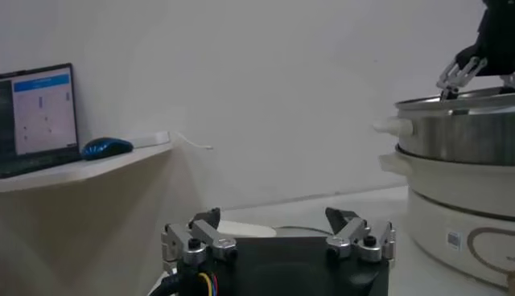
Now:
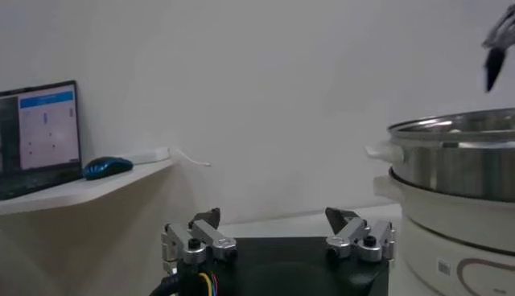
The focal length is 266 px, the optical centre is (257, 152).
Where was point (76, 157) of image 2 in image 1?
[74, 141]
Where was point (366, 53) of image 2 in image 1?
[369, 34]
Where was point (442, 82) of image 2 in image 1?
[446, 63]
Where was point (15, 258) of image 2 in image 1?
[13, 246]
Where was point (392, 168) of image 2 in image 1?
[398, 145]
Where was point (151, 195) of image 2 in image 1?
[151, 180]
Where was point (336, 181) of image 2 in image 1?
[338, 164]
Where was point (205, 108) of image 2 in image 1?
[205, 91]
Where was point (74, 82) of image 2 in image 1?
[70, 65]
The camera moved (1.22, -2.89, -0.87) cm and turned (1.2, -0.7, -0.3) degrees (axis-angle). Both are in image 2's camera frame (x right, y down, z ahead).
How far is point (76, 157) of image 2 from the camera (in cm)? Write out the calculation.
Same point in image 1: (74, 141)
Lens distortion: small
Without the rotation = (74, 141) rotated by (-1.2, 0.7, 0.3) degrees = (79, 146)
Shift in y = 146 − 157 = -11 px
Pixels from centre = 146 − 152 = -6 px
Depth = (focal length × move down − pixels from centre × move ahead) ÷ shift = (266 × (-2.89) − (-6) × (-0.87)) ÷ (-11) = (-768.74 − 5.22) ÷ (-11) = -773.96 ÷ (-11) = 70.4 cm
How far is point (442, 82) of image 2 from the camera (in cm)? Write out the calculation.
Same point in image 1: (446, 63)
Lens distortion: small
Without the rotation = (446, 63) rotated by (-1.2, 0.7, 0.3) degrees = (450, 69)
Shift in y = 69 − 82 = -13 px
Pixels from centre = 69 − 152 = -83 px
Depth = (focal length × move down − pixels from centre × move ahead) ÷ shift = (266 × (-2.89) − (-83) × (-0.87)) ÷ (-13) = (-768.74 − 72.21) ÷ (-13) = -840.95 ÷ (-13) = 64.7 cm
